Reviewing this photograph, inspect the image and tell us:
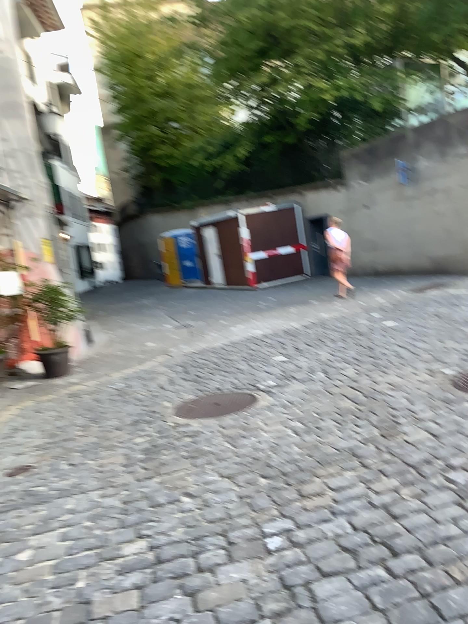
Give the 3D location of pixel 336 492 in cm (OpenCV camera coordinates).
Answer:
(51, 93, 257)

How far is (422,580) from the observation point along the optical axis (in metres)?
1.86

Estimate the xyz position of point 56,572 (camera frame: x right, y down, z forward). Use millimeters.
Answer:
(-769, 1165, 2254)

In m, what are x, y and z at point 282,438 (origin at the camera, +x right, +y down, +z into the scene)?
(0.33, 0.87, 3.39)

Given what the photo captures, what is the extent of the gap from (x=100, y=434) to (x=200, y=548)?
6.57 feet

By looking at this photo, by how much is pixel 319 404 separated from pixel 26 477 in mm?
2101

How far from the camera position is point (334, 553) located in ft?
6.84

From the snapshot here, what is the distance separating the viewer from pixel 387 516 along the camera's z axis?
89.7 inches

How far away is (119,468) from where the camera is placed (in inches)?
130

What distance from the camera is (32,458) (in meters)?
3.75

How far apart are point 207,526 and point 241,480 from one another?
48cm

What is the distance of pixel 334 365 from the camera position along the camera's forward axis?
16.3 ft

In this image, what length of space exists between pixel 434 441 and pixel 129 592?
1838mm

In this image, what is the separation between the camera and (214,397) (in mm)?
4523

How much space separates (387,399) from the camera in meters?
3.75

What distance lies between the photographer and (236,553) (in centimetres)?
219
